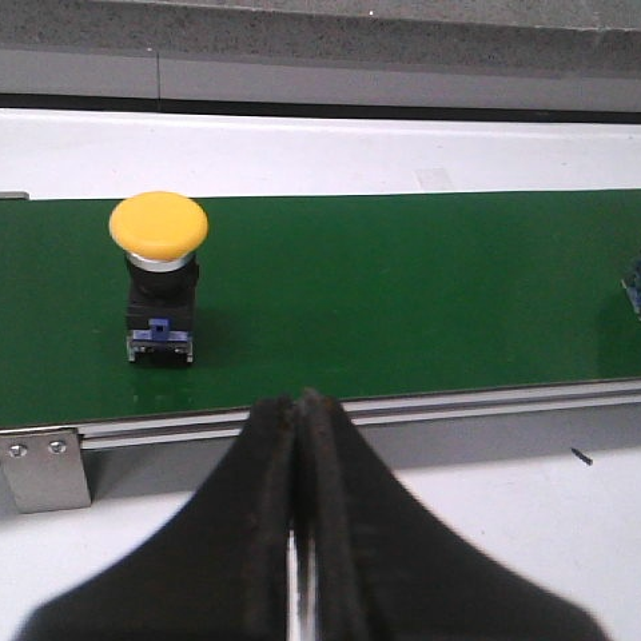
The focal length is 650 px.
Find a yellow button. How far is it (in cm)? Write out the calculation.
Position in the image: (158, 226)
Opposite edges: (110, 225), (207, 225)
Size in pixels = 207 - 110 = 97 px
Physical size: about 3.9 cm
Distance from the camera = focal length * physical size / size in pixels = 650 * 3.9 / 97 = 26.1 cm
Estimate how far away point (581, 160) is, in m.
0.600
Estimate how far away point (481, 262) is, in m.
0.383
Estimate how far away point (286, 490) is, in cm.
8.8
